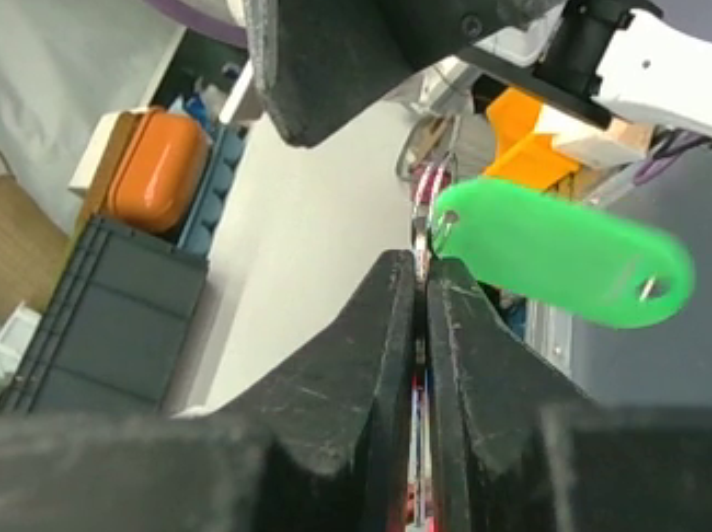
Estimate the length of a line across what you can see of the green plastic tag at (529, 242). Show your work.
Physical span ≈ 4.7 cm
Endpoints: (435, 209), (687, 297)
Span in the image = √((687 − 435)² + (297 − 209)²) = 267 px
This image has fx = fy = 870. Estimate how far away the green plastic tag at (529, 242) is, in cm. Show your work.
Distance from the camera = focal length × physical span / span in the image = 870 × 4.7 / 267 = 15.3 cm
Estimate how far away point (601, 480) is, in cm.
3.3
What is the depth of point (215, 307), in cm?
235.2
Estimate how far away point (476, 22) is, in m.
0.205
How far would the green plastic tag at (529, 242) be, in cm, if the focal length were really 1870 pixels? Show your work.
Distance from the camera = focal length × physical span / span in the image = 1870 × 4.7 / 267 = 32.9 cm
